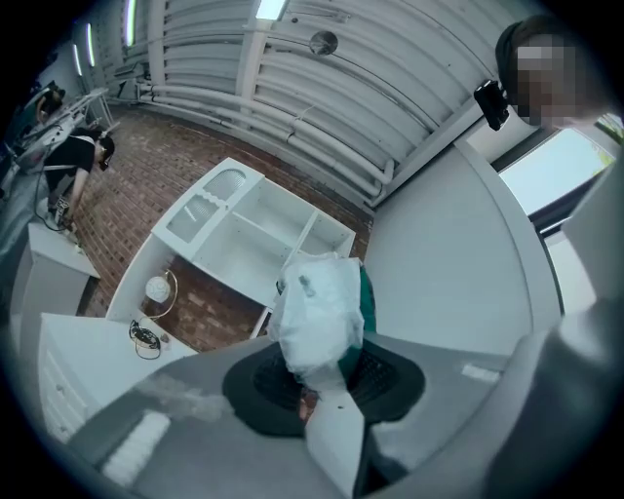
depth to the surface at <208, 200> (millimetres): 647
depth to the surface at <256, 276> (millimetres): 856
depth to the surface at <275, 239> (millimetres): 749
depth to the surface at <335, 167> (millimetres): 1182
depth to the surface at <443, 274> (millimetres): 549
